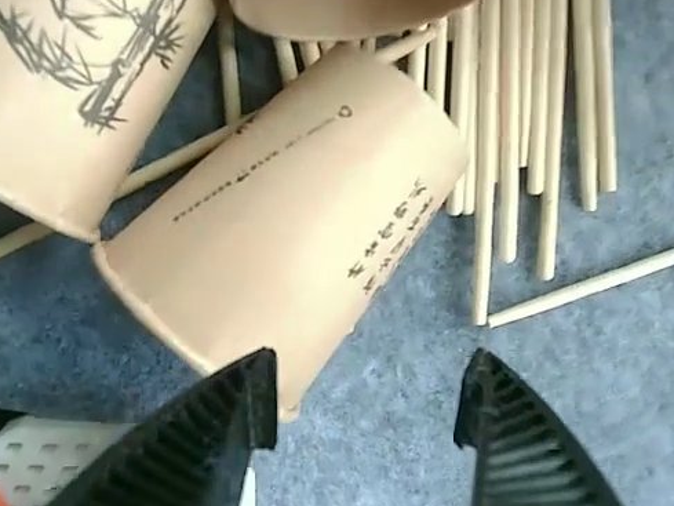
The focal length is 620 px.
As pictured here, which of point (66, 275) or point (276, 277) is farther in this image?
point (66, 275)

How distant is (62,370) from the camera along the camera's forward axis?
212mm

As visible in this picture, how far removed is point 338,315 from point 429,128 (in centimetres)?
5.3

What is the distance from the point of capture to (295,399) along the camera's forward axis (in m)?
0.162

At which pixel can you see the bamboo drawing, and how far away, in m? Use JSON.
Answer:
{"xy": [39, 69], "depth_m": 0.136}

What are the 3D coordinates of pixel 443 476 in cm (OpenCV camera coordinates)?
(4.1, 8.6, 24.2)

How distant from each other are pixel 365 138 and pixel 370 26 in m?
0.065

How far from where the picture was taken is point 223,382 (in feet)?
0.369

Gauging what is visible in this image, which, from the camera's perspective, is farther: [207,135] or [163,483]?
[207,135]

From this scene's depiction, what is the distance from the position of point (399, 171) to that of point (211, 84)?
0.273 feet

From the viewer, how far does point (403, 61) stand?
0.211 metres

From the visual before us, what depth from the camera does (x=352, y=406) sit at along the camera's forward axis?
0.756 feet

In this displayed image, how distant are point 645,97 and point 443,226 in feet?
0.282

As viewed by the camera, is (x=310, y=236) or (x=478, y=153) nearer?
(x=310, y=236)

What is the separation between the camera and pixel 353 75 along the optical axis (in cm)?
16.0

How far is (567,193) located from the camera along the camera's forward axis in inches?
8.97

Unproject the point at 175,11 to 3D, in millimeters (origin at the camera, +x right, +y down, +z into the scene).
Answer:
(-41, -61, 156)

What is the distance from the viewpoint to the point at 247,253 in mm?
146
